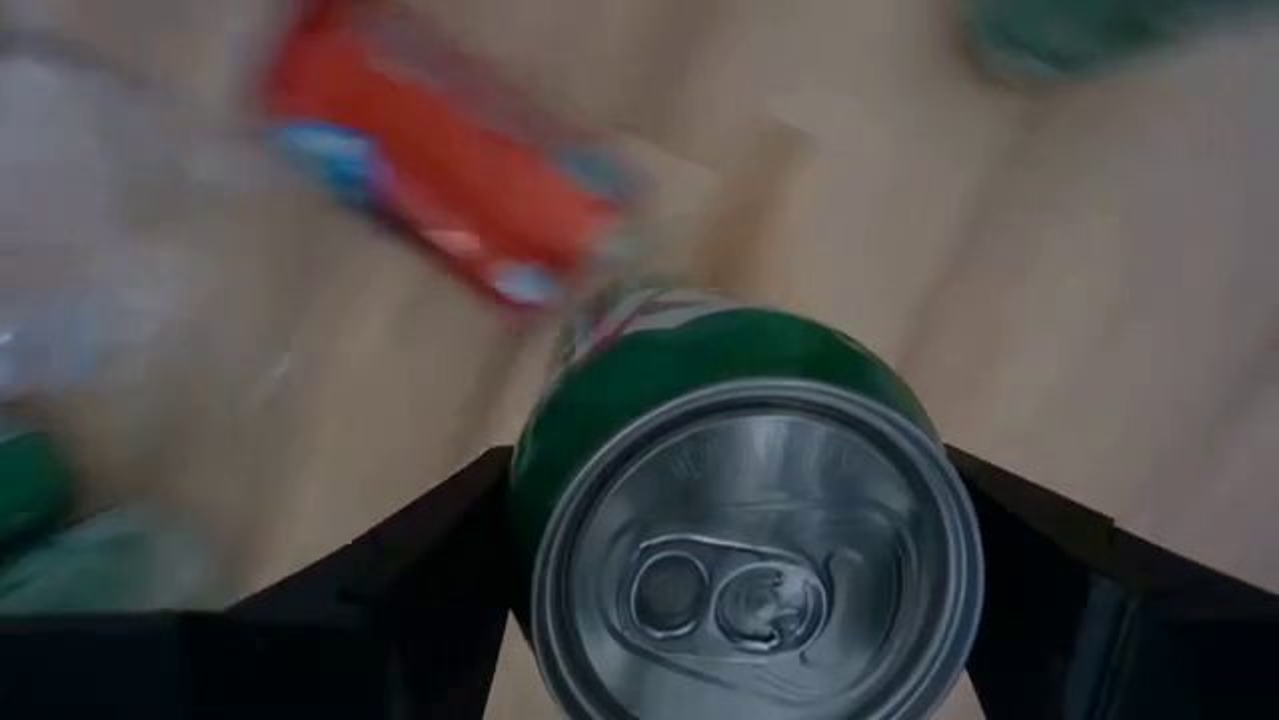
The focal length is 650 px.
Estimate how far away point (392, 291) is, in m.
0.255
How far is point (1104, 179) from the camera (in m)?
0.239
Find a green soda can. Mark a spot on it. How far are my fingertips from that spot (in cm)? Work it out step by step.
Where the fingertips would meet: pixel (704, 479), depth ≈ 11.0 cm
Green soda can: pixel (744, 519), depth ≈ 8.0 cm
Forward = object depth - fingertip depth = 8.0 - 11.0 = -3.0 cm
Right of the fingertips ≈ 0.2 cm
Down from the fingertips ≈ 0.0 cm
Straight-line distance = sqrt(forward^2 + right^2 + down^2) = sqrt((-3.0)^2 + 0.2^2 + 0.0^2) = 3.0 cm
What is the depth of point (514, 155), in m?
0.185
